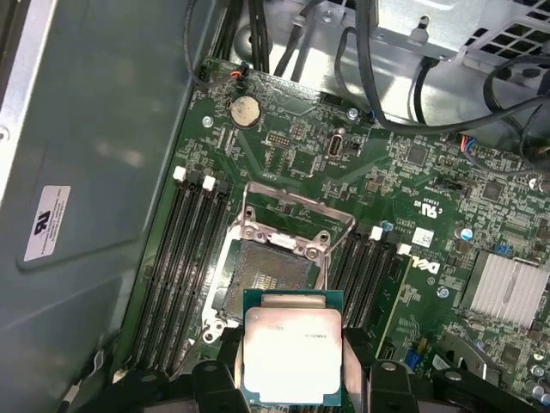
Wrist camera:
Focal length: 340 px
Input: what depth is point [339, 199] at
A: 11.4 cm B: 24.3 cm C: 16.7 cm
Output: B
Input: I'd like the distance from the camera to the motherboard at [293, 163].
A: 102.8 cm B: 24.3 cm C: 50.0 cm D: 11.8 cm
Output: B
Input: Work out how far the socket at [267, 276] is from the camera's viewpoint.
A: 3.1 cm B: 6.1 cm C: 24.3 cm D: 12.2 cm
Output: C
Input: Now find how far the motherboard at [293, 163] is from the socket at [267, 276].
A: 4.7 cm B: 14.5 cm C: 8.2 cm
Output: C
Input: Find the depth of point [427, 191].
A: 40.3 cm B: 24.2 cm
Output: B
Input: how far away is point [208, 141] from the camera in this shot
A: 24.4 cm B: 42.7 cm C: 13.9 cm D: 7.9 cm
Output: A
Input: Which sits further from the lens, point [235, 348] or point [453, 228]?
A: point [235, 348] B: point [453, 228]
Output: B
